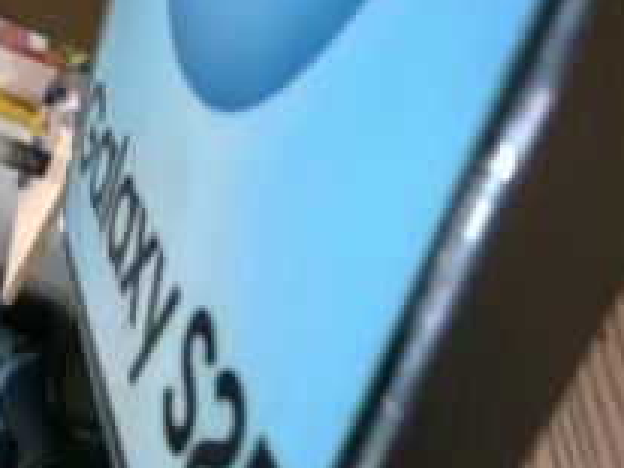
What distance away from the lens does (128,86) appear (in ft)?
0.288

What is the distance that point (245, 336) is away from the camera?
52 millimetres

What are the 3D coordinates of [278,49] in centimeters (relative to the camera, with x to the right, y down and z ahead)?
(-0.2, -1.1, 5.8)

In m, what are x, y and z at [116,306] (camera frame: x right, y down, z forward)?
(-0.015, 0.006, 0.076)

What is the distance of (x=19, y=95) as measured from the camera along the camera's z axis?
7.083 ft

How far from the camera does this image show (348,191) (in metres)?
0.046

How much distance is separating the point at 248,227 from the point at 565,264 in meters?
0.021

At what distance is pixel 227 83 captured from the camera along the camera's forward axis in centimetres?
6.4

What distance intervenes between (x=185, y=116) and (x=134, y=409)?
0.83 inches

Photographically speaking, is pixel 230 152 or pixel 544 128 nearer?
pixel 544 128

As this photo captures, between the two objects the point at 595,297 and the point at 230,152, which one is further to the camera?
the point at 230,152

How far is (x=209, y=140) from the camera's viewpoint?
0.211 feet

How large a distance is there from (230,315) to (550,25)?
0.082ft

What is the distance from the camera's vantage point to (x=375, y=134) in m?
0.045

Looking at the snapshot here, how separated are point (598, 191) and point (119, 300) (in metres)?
0.046

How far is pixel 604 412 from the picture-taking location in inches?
13.12

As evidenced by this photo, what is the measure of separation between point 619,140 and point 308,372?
0.016 metres

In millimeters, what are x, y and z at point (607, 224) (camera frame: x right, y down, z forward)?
(11, 0, 38)

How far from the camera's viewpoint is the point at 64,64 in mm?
2066
